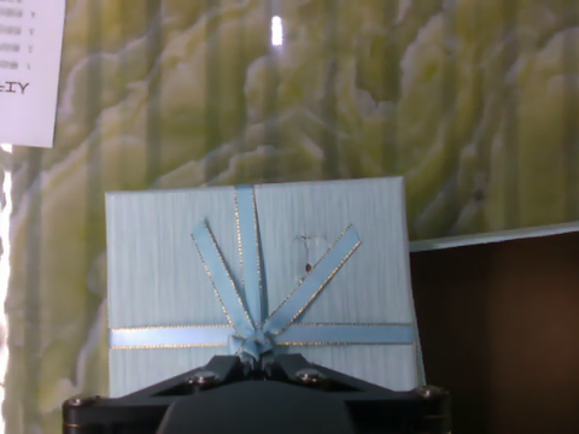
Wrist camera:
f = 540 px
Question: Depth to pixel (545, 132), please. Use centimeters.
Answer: It's 36.6 centimeters away.

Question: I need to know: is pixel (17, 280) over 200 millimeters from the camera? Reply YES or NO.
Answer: YES

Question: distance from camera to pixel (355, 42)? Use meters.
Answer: Approximately 0.364 meters.

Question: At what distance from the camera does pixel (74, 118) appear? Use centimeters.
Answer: Maybe 35.8 centimeters.

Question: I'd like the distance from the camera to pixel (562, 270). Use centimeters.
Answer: 35.6 centimeters.

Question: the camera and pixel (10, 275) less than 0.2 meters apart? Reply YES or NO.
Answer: NO

